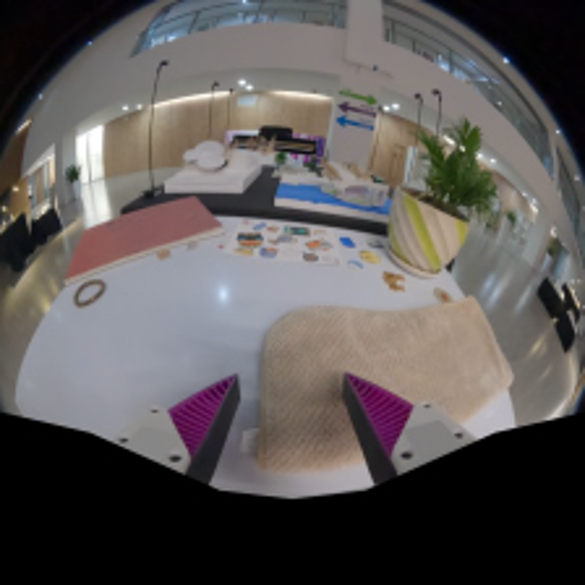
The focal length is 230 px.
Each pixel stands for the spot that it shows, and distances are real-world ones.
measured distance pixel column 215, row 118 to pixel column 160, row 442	603 centimetres
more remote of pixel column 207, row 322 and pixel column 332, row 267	Pixel column 332, row 267
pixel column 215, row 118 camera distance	402 centimetres
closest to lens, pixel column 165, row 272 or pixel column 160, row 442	Pixel column 160, row 442
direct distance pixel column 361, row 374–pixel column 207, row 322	19 centimetres
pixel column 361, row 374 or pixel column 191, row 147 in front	Pixel column 361, row 374
